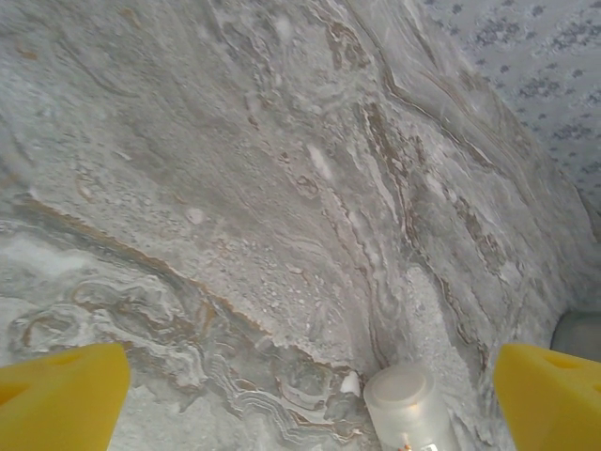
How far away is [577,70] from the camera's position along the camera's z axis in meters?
0.468

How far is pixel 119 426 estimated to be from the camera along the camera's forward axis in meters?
0.195

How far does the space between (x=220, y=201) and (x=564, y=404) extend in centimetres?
21.1

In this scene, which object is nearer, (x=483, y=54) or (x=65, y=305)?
(x=65, y=305)

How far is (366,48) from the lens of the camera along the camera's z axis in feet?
1.154

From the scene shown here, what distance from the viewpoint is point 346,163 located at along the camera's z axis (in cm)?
31.7

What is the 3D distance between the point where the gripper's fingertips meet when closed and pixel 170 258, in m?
0.153

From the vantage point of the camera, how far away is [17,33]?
0.189 m

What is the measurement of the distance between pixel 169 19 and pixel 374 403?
12.00 inches

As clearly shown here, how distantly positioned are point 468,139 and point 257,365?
36.0cm

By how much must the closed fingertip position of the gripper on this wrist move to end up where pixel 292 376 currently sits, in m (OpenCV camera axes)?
(-0.010, 0.071, 0.168)

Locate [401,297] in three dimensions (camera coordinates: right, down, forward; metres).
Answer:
(0.088, 0.065, 0.338)

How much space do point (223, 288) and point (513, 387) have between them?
0.184 meters

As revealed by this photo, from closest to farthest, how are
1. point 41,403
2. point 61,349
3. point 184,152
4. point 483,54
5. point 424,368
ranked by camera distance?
point 41,403 < point 61,349 < point 184,152 < point 424,368 < point 483,54

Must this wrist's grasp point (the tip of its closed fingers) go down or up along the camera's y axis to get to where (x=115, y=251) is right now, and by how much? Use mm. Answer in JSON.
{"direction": "up", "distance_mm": 21}

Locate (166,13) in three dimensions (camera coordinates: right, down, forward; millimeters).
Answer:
(-90, -138, 237)

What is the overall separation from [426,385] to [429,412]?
1.9cm

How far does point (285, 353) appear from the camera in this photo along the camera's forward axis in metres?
0.260

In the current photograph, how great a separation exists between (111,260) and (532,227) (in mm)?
535

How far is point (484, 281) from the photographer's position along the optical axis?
0.426m

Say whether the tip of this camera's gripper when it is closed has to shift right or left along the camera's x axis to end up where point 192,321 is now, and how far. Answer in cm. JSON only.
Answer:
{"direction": "left", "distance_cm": 7.0}

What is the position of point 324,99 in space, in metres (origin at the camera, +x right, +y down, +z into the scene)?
(0.016, -0.107, 0.311)

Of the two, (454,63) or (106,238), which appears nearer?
(106,238)

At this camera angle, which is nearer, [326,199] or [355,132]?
[326,199]

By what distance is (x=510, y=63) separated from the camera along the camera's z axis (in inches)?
19.02

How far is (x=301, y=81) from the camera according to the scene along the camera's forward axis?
299 mm

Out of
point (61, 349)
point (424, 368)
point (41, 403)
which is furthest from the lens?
point (424, 368)
